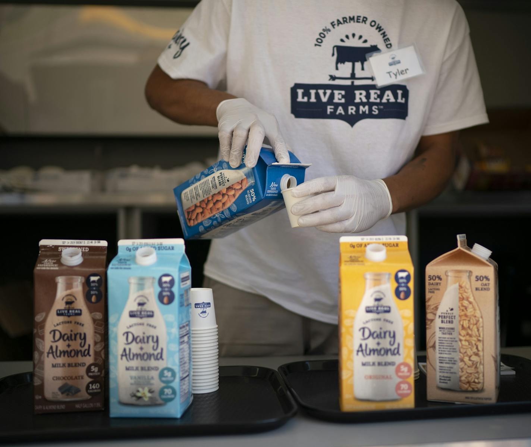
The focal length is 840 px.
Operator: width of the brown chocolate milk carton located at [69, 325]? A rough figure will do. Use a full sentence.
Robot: The span of the brown chocolate milk carton located at [69, 325] from edge to edge is 10 cm.
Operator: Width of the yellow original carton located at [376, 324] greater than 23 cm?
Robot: No.
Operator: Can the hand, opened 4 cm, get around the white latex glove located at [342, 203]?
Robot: No.
